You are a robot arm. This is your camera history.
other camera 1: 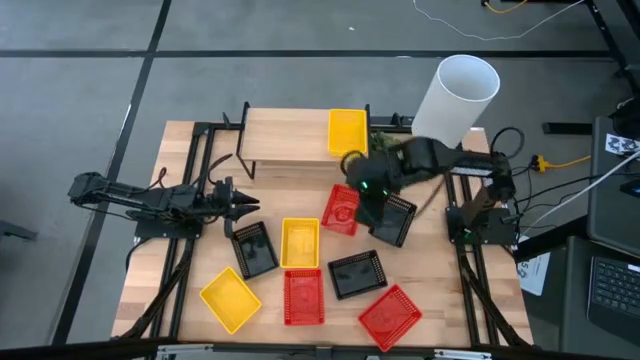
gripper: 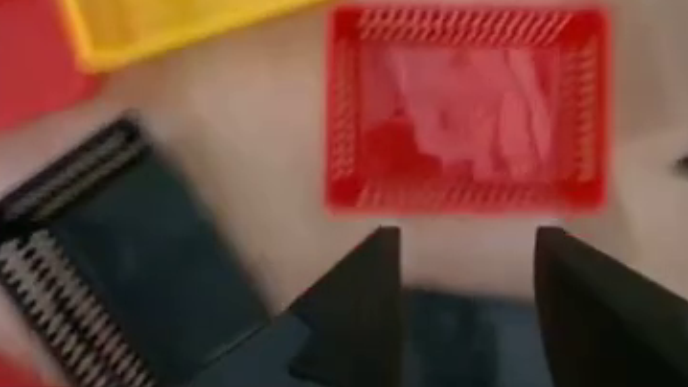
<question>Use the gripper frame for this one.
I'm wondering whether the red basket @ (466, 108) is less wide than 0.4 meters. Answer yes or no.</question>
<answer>yes</answer>
